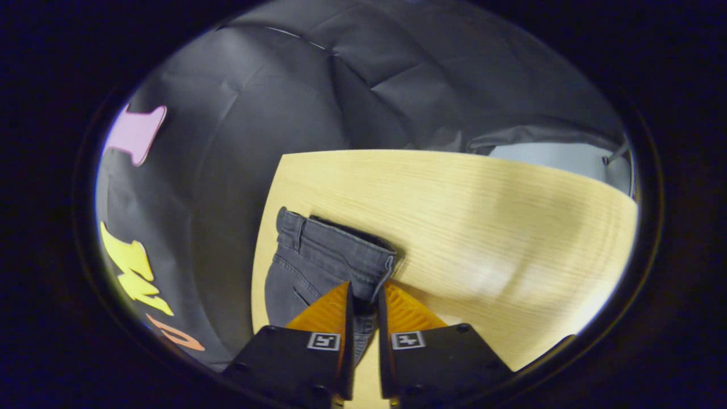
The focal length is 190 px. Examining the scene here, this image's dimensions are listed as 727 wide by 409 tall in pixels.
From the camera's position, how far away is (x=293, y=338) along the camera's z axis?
58 millimetres

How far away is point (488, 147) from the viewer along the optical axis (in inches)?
26.42

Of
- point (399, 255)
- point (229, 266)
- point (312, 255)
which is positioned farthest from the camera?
point (229, 266)

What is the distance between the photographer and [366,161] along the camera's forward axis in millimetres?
187

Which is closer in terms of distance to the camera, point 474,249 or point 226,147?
point 474,249

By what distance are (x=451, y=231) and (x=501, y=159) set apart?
69mm

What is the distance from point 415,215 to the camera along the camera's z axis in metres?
0.136

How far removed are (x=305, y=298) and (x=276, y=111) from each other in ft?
1.539

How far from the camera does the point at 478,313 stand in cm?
8.5

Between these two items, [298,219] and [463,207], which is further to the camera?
[298,219]

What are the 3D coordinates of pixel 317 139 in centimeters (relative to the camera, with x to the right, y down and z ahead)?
(-13.2, -22.0, 46.0)

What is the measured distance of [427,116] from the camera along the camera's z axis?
616 millimetres

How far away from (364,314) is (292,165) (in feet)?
1.066

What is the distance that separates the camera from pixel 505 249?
86mm

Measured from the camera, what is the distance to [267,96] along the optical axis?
0.328m

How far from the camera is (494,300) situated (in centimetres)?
8.1

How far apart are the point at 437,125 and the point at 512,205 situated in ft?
2.380

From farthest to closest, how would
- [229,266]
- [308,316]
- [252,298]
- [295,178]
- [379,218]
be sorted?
1. [252,298]
2. [229,266]
3. [295,178]
4. [379,218]
5. [308,316]

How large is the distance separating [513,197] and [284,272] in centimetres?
24.9

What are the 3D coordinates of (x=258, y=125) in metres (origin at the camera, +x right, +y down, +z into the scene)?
(-0.266, -0.239, 0.354)

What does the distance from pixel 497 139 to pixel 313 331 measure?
951 millimetres

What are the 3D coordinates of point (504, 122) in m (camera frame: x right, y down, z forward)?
(0.610, -0.429, 0.534)
